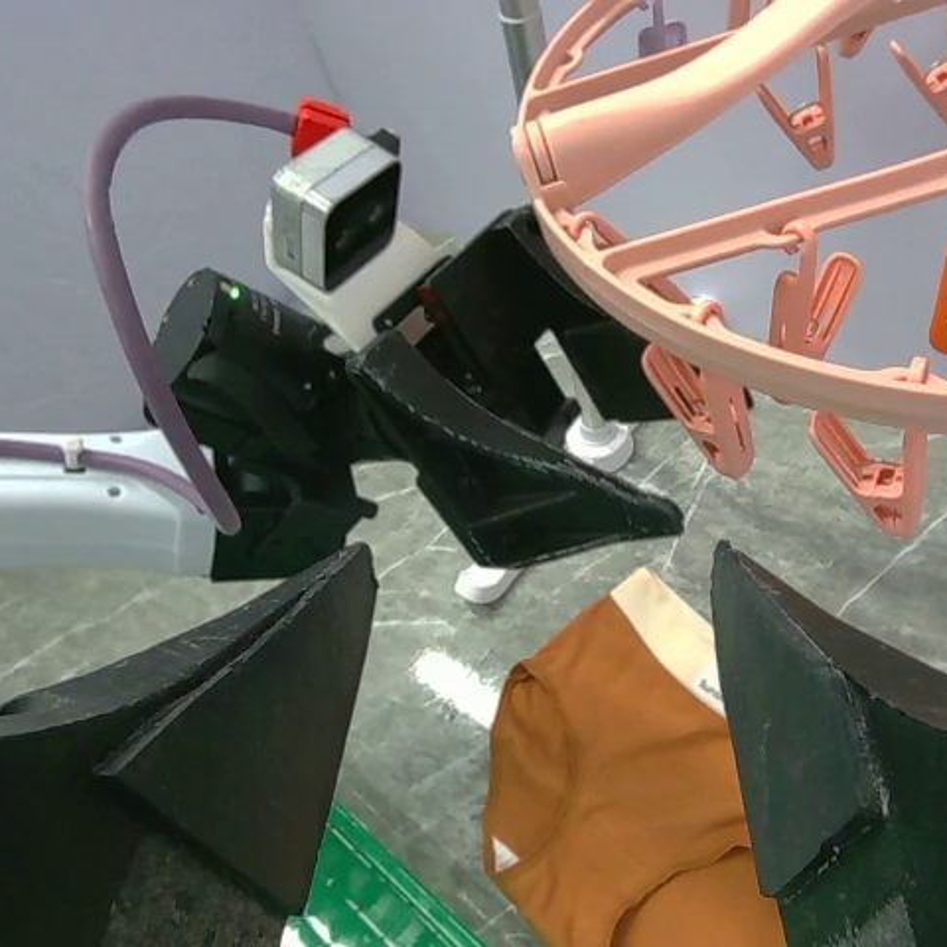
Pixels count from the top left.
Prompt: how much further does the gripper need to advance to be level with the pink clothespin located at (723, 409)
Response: It's 0.100 meters.

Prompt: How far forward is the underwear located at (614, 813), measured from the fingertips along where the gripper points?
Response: 0.074 meters in the pointing direction.

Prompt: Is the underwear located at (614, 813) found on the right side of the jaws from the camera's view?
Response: yes

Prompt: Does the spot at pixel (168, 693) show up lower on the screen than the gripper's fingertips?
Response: Yes.

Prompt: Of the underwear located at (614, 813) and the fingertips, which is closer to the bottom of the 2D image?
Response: The underwear located at (614, 813) is nearer the bottom of the 2D image than the fingertips.

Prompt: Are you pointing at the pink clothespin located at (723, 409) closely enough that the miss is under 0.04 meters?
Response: no

